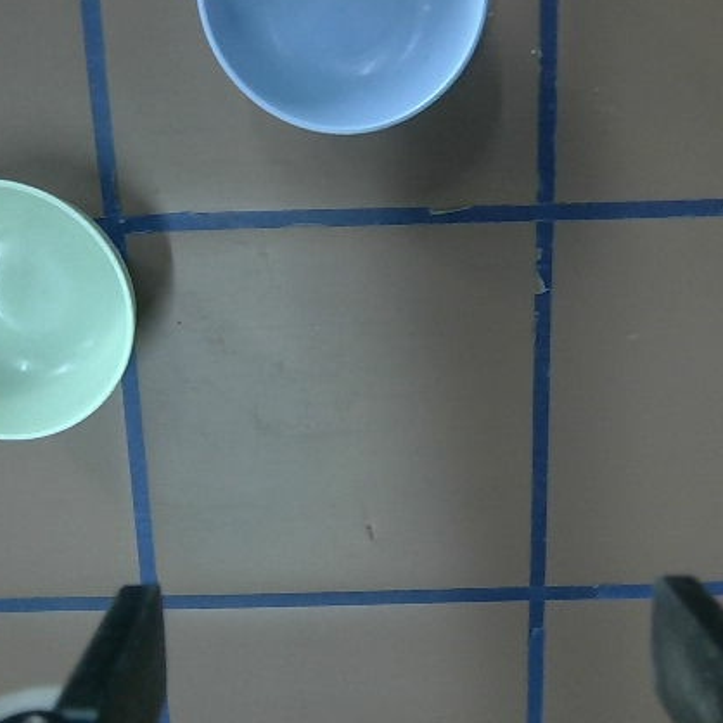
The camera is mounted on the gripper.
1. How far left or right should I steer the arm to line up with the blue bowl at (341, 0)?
0.014m left
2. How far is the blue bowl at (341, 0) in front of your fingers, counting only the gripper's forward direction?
around 0.275m
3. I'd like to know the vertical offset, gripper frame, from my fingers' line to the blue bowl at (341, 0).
0.187m up
